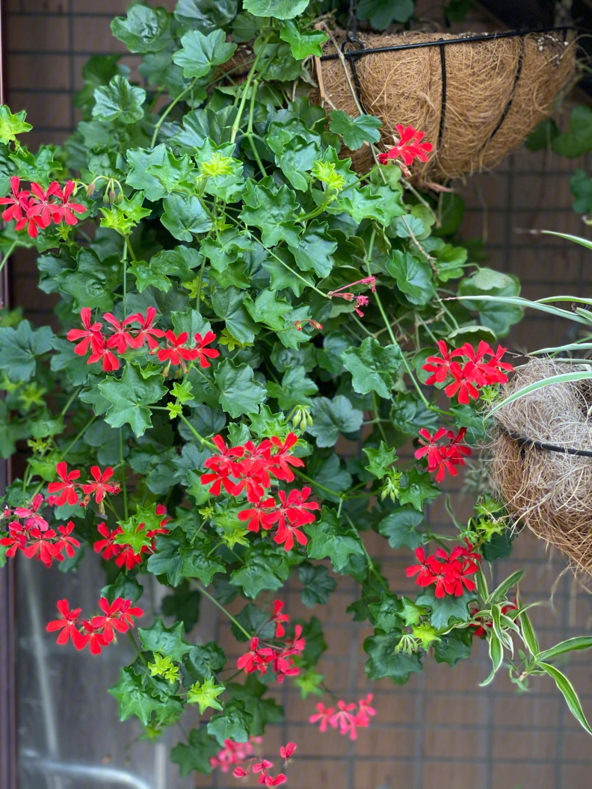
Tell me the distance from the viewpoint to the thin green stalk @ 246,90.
around 109.4 centimeters
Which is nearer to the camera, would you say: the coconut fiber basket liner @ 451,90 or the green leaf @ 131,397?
the green leaf
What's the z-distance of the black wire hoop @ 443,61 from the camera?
around 112.9 centimeters
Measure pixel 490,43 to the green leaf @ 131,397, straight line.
around 57.1 centimeters
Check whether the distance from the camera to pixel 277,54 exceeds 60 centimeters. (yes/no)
yes
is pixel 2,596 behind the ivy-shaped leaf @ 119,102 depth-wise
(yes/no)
yes
